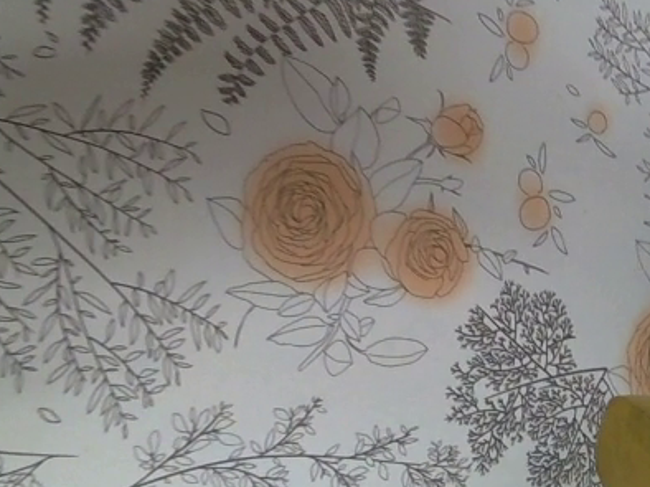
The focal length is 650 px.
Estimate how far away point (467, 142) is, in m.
0.201
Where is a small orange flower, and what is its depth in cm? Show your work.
Location: (457, 127)
Endpoints: (439, 115), (479, 145)
Span in pixels = sqrt((479 - 439)**2 + (145 - 115)**2) = 50 px
True span ~ 1.6 cm
Distance from the camera = focal length * true span / span in pixels = 650 * 1.6 / 50 = 20.8 cm
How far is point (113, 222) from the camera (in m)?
0.163
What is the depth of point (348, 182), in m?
0.186
